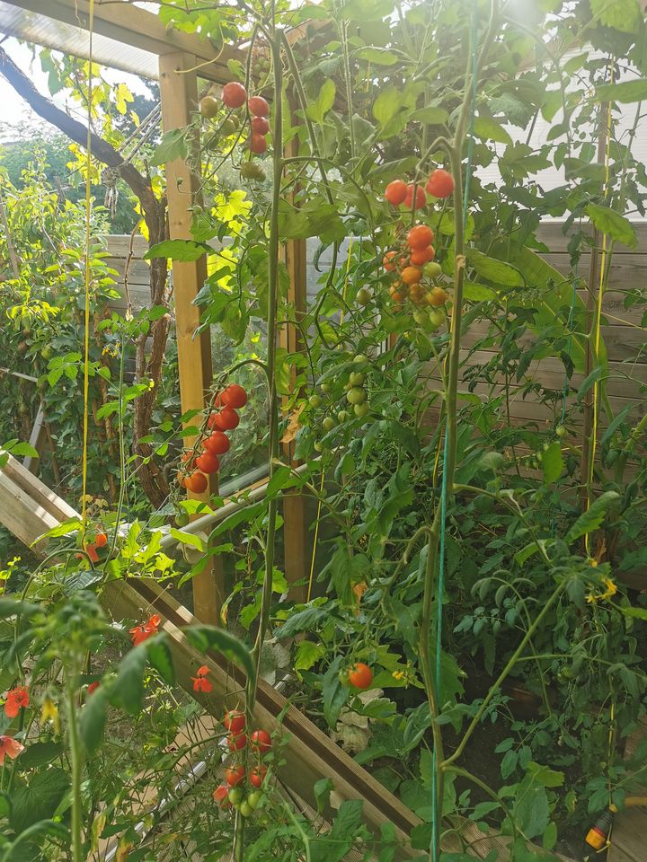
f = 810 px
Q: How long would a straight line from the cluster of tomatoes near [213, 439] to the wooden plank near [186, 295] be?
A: Roughly 0.98 meters.
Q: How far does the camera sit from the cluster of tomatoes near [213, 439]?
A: Roughly 1.42 meters.
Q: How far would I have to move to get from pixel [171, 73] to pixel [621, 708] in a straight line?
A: Roughly 1.96 meters.
